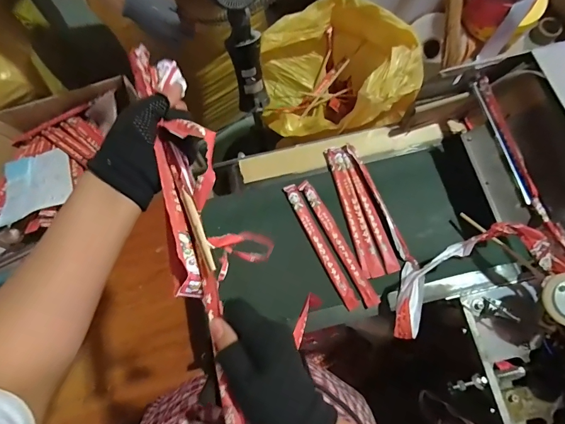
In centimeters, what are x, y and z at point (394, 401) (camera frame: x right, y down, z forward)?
(36.5, 61.8, 119.9)

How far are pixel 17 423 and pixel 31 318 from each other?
8.2cm

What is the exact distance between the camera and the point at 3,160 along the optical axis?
2.967 ft

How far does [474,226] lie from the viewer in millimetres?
761

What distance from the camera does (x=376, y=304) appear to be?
752mm

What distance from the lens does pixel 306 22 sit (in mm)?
929

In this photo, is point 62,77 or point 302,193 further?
point 62,77

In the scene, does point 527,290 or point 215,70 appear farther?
point 215,70

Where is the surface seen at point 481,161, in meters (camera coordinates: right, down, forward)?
(0.418, -0.107, 0.771)

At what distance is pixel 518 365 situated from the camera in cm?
71.1

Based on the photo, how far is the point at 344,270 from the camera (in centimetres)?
78.0

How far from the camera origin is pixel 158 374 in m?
0.851

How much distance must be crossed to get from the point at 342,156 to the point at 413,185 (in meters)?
0.178

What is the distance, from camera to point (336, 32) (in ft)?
3.128

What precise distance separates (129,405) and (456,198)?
34.72 inches

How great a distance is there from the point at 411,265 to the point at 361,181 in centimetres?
21.1

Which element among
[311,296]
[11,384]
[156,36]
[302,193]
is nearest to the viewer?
[11,384]

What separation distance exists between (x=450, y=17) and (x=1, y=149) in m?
1.400

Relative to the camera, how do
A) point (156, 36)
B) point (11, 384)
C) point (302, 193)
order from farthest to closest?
point (302, 193)
point (156, 36)
point (11, 384)

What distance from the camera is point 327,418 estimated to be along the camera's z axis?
302 millimetres

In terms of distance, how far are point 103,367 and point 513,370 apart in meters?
0.870

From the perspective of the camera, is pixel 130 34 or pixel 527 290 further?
pixel 130 34

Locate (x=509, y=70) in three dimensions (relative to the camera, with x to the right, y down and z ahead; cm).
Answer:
(46.6, -29.2, 75.3)
